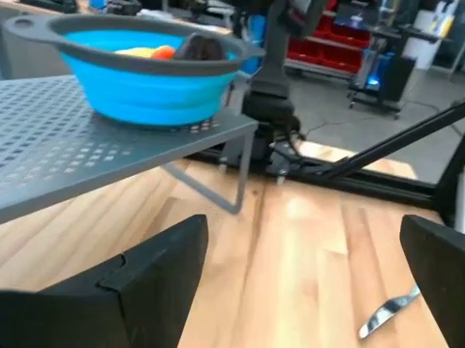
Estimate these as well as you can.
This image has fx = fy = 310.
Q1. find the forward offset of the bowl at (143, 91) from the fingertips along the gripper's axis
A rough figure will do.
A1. about 19 cm

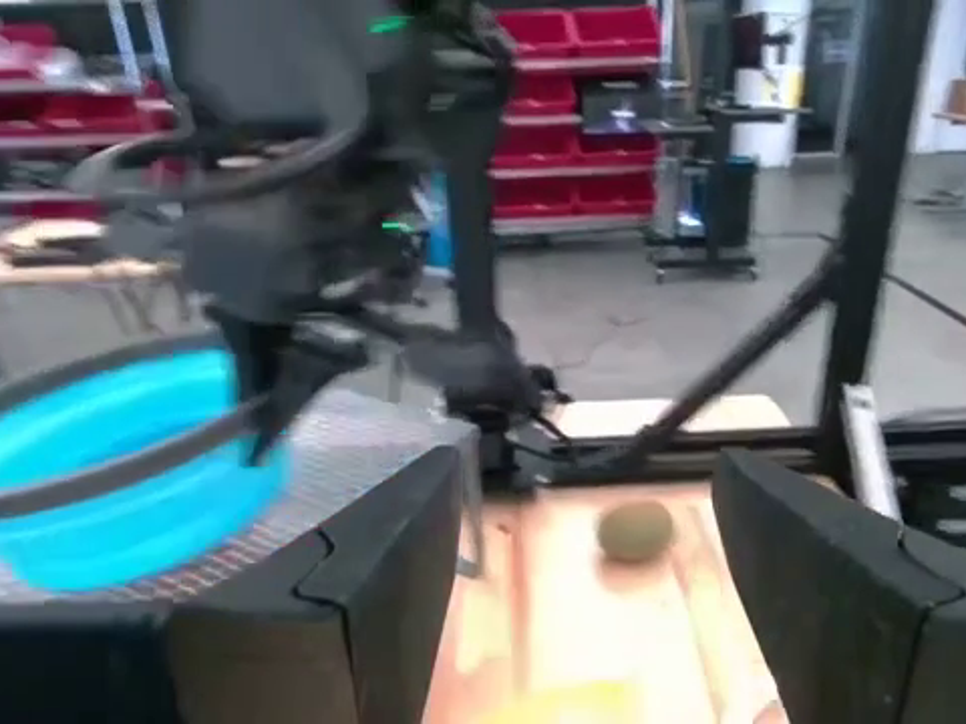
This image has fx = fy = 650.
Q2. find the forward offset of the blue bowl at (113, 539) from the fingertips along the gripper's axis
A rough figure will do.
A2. about 15 cm

